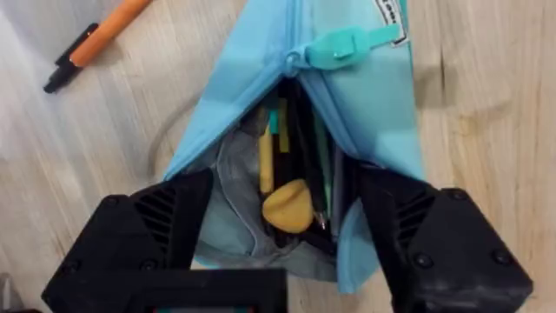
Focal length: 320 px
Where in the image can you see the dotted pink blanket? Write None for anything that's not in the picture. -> None
Do you have the bag in sight? -> yes
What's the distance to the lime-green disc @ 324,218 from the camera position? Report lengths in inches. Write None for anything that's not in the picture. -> None
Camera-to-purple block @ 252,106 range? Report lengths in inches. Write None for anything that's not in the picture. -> None
